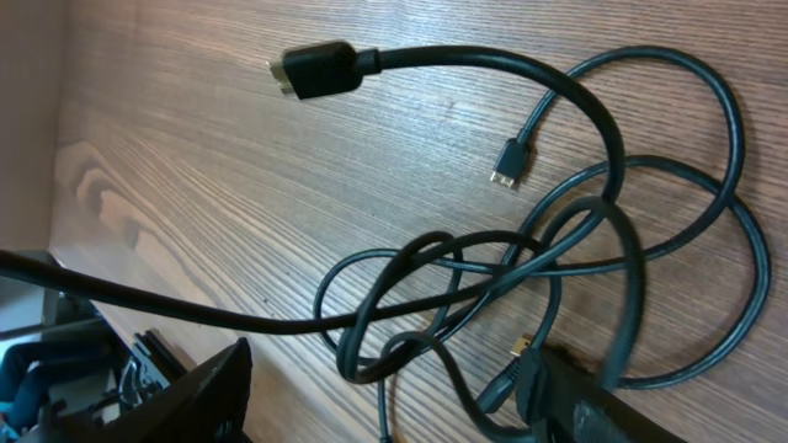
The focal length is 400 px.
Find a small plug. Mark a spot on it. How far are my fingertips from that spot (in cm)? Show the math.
Where the fingertips would meet: pixel (389, 367), depth ≈ 9.5 cm
Small plug: pixel (512, 159), depth ≈ 23.0 cm
Ahead = object depth - fingertip depth = 23.0 - 9.5 = 13.5 cm
Right of the fingertips ≈ 7.1 cm
Down from the fingertips ≈ -7.0 cm
Total distance = √(ahead² + right² + down²) = √(13.5² + 7.1² + (-7.0)²) = 16.8 cm
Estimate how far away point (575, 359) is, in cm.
22.3
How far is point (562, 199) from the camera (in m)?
0.224
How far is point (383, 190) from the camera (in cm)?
29.3
